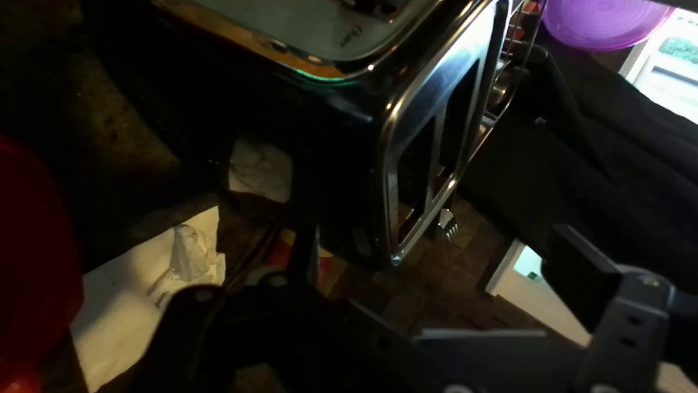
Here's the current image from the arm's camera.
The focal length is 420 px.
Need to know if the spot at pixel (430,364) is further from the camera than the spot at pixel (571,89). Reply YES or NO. NO
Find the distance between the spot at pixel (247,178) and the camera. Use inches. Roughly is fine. Roughly 13 inches
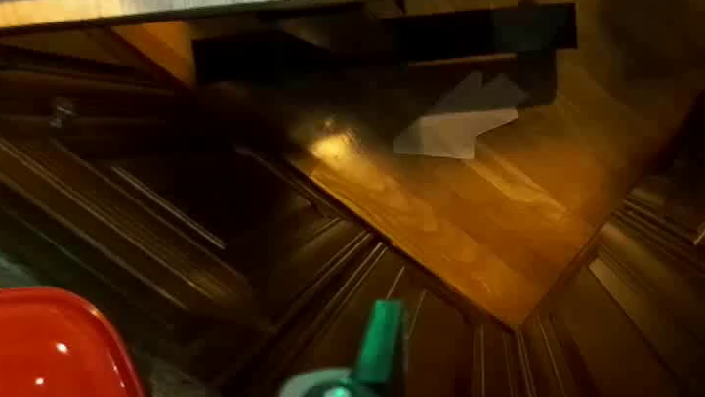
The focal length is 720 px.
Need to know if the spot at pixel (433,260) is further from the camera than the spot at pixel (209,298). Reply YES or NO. YES
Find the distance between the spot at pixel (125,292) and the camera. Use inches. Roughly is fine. Roughly 20 inches
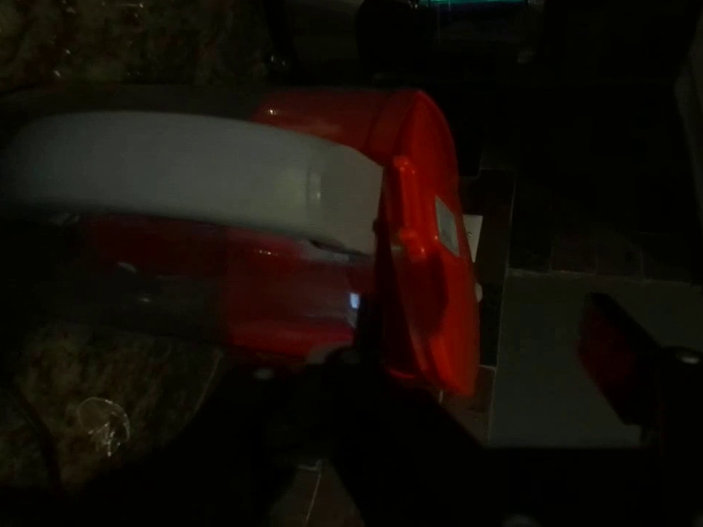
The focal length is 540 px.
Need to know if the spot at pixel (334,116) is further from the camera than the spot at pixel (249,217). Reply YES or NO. YES
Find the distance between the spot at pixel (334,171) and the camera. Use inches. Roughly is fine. Roughly 7 inches
